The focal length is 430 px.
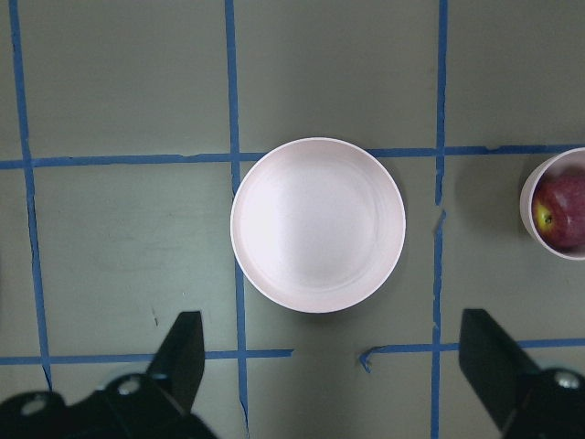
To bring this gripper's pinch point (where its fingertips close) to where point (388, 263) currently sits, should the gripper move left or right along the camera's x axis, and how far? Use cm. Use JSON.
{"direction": "right", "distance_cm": 9.1}

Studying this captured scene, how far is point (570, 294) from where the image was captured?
0.525m

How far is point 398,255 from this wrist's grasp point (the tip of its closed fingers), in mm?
343

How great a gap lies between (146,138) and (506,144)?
41.9 cm

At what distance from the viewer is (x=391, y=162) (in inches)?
19.71

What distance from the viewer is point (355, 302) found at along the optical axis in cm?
49.1

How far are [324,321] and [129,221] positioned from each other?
262mm

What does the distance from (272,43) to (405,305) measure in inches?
13.55

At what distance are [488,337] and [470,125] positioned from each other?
42.5cm

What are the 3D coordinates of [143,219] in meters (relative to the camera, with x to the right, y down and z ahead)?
(-0.184, 0.001, 0.502)

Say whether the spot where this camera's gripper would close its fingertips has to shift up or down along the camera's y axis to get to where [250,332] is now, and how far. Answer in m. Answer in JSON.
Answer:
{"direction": "down", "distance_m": 0.101}

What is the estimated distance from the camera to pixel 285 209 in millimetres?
499

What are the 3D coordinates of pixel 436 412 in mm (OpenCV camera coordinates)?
(172, 245, 539)

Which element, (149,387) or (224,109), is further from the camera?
(224,109)

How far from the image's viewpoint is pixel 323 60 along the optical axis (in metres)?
0.485

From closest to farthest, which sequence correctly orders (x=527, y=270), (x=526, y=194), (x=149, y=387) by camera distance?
(x=149, y=387) → (x=526, y=194) → (x=527, y=270)

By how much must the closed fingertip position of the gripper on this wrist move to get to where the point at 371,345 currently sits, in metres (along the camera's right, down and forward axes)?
(0.077, 0.118, 0.368)

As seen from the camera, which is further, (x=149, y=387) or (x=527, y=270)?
(x=527, y=270)

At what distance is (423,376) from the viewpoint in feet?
1.749

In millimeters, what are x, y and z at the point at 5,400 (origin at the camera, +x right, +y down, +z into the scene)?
(-360, 223, 520)

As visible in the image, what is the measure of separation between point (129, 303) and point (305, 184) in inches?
10.04

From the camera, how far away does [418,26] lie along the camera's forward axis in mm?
483

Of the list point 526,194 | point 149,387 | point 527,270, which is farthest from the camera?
point 527,270

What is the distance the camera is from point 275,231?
50.1 centimetres

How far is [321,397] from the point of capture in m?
0.533

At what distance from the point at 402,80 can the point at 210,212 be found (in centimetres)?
26.9
